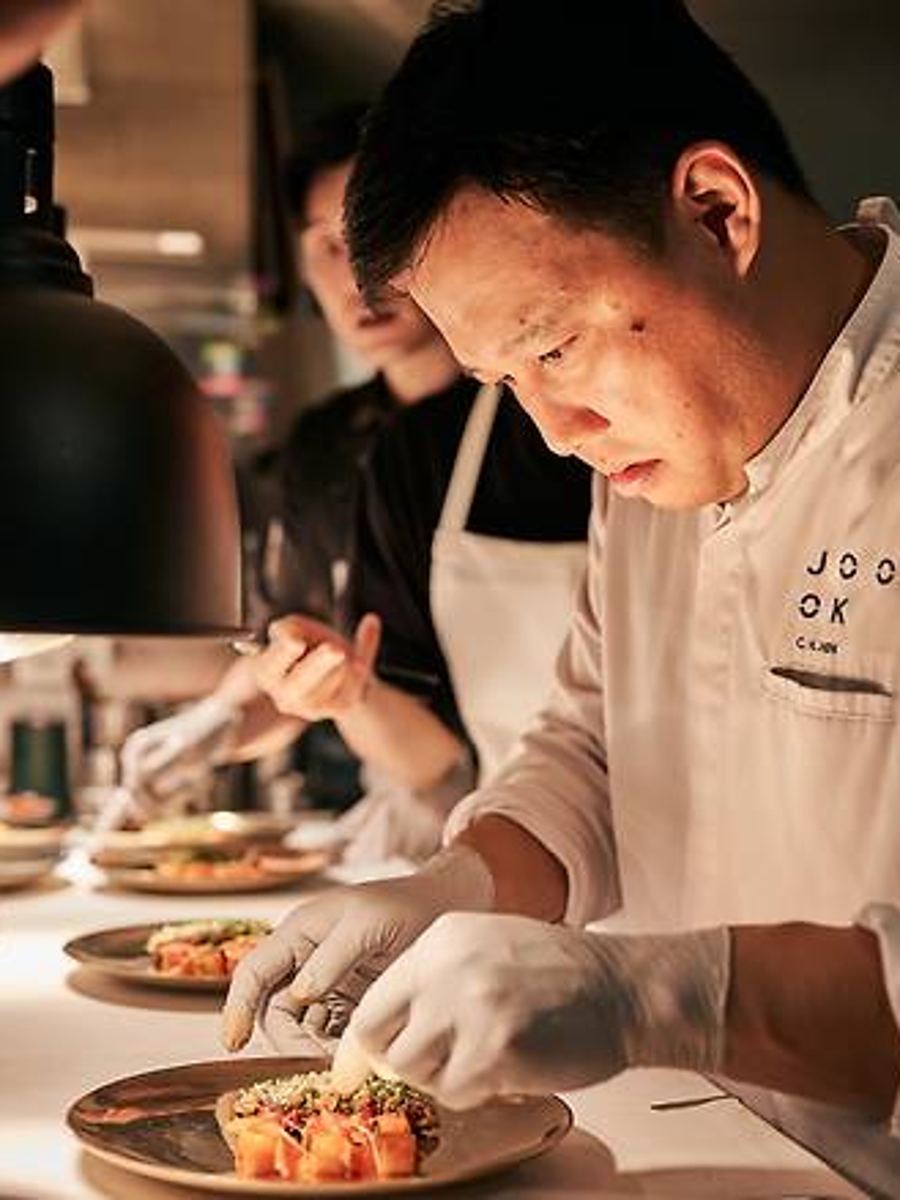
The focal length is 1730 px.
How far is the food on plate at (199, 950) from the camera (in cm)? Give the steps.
Opposite edges: (147, 938), (267, 934)
Real size ≈ 13.4 cm
Apparent size = sqrt((267 - 147)^2 + (938 - 934)^2) = 120 px
Distance from the camera = focal length * real size / apparent size = 1730 * 13.4 / 120 = 193.2 cm
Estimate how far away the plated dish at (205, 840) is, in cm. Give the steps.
Opposite edges: (93, 849), (294, 825)
Real size ≈ 37.1 cm
Apparent size = sqrt((294 - 93)^2 + (849 - 825)^2) = 202 px
Distance from the camera = focal length * real size / apparent size = 1730 * 37.1 / 202 = 317.7 cm
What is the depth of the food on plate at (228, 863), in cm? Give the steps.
Opposite edges: (151, 870), (327, 860)
Real size ≈ 28.1 cm
Apparent size = sqrt((327 - 151)^2 + (870 - 860)^2) = 176 px
Distance from the camera = focal length * real size / apparent size = 1730 * 28.1 / 176 = 276.2 cm
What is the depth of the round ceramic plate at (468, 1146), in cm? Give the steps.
Opposite edges: (64, 1121), (574, 1121)
Real size ≈ 39.1 cm
Apparent size = 574 - 64 = 510 px
Distance from the camera = focal length * real size / apparent size = 1730 * 39.1 / 510 = 132.6 cm
